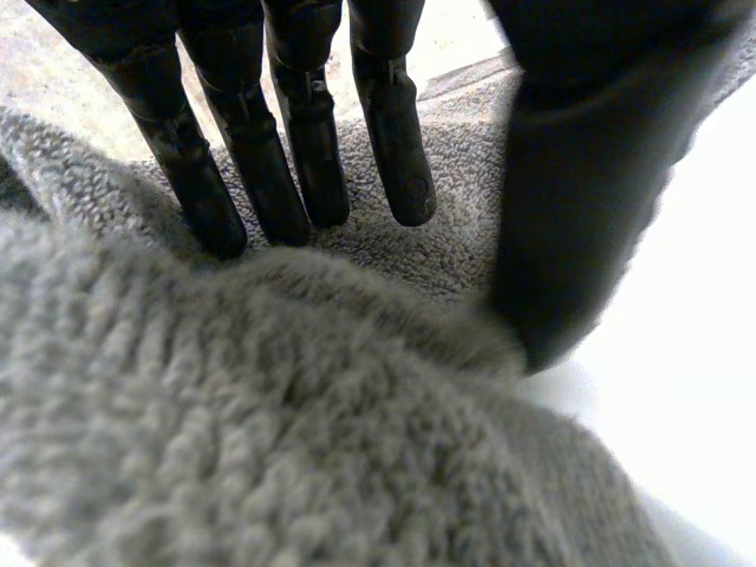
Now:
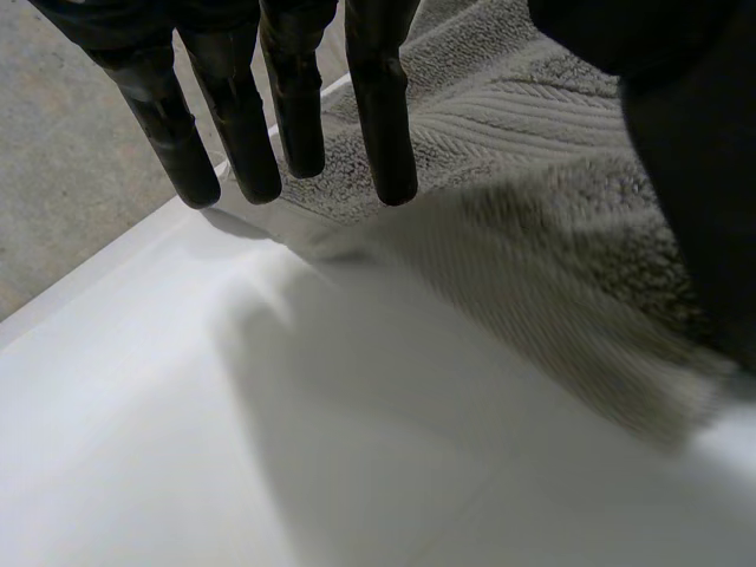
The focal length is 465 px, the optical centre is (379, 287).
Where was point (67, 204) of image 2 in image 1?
out of view
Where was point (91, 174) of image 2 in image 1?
out of view
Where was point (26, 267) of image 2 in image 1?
out of view
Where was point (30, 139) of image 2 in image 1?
out of view
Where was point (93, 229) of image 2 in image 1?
out of view
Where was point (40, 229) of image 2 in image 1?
out of view
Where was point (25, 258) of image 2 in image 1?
out of view
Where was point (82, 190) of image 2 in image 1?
out of view
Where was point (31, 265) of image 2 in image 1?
out of view
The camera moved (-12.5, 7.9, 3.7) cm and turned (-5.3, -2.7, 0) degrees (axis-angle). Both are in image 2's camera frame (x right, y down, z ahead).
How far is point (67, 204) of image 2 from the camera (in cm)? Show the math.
Match in image 1: out of view, so can't triangulate
Estimated depth ≈ 49.6 cm
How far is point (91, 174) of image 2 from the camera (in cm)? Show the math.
Match in image 1: out of view, so can't triangulate
Estimated depth ≈ 49.9 cm
